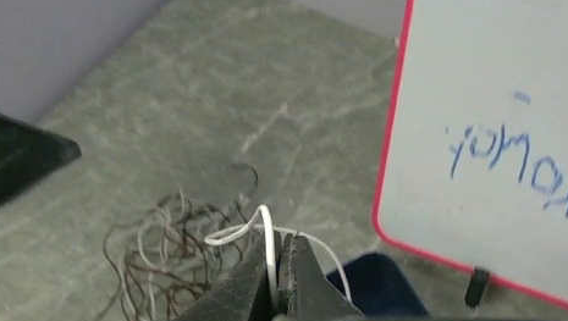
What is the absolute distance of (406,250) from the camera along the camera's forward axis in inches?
18.88

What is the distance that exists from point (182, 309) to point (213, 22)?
405 mm

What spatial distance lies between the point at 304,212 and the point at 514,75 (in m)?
0.25

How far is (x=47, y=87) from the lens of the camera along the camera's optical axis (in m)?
0.73

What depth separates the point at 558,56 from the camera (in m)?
0.37

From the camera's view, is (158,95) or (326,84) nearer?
(326,84)

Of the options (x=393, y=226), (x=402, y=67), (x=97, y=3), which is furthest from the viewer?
(x=97, y=3)

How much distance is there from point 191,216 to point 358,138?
20.2 centimetres

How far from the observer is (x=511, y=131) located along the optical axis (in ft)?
1.31

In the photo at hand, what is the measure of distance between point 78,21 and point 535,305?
64.8 centimetres

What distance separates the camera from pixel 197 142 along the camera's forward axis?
63.4cm

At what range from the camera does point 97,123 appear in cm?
68.8

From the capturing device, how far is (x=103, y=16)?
29.65 inches

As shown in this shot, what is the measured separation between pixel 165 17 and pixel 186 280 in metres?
0.41

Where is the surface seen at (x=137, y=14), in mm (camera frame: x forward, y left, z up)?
(794, 214, 214)

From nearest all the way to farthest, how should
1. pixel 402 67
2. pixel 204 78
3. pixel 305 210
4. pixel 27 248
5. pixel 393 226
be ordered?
1. pixel 402 67
2. pixel 393 226
3. pixel 305 210
4. pixel 27 248
5. pixel 204 78

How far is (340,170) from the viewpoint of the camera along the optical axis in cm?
56.7

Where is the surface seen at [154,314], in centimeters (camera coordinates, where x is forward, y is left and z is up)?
(51.6, 12.6, -15.0)

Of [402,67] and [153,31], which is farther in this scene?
[153,31]

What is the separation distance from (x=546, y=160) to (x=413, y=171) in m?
0.11

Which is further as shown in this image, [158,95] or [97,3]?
[97,3]

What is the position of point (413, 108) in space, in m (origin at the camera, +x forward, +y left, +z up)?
(0.437, -0.107, 0.043)

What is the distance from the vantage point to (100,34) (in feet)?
2.50
